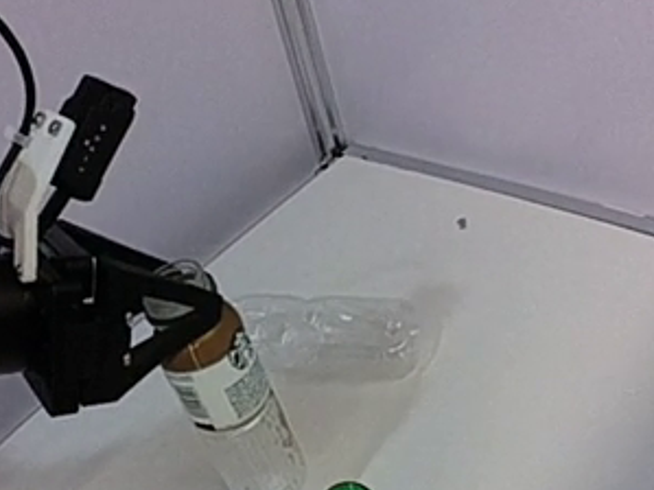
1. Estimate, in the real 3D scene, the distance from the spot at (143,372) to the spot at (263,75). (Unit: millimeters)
571
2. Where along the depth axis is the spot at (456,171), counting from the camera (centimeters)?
82.0
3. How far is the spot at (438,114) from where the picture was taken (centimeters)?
81.1
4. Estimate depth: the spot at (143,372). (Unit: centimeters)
35.3
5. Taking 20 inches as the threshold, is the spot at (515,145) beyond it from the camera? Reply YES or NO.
YES
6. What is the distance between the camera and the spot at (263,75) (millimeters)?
861
